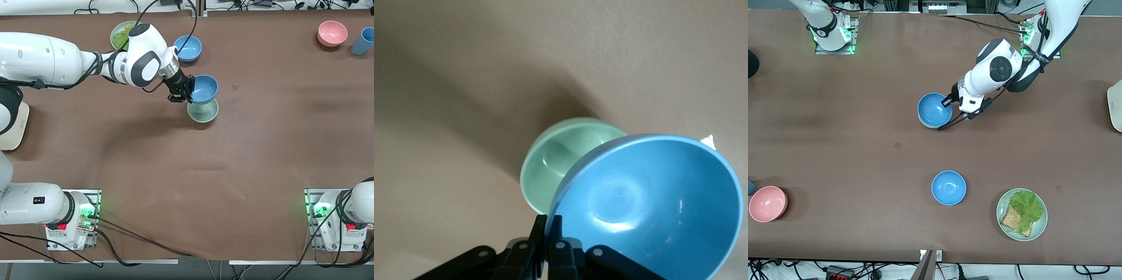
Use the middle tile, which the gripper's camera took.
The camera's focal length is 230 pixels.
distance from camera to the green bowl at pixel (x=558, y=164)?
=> About 28.1 centimetres.
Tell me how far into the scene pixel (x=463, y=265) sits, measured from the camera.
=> Estimated at 10.1 centimetres.
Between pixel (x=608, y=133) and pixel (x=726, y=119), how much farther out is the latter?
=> Around 6.1 centimetres deeper.
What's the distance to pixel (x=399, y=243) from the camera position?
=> It's about 31.8 centimetres away.
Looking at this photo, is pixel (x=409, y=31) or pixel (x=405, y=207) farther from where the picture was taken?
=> Pixel (x=405, y=207) is the farther one.
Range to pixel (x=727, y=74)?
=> I'd say 27.2 centimetres.
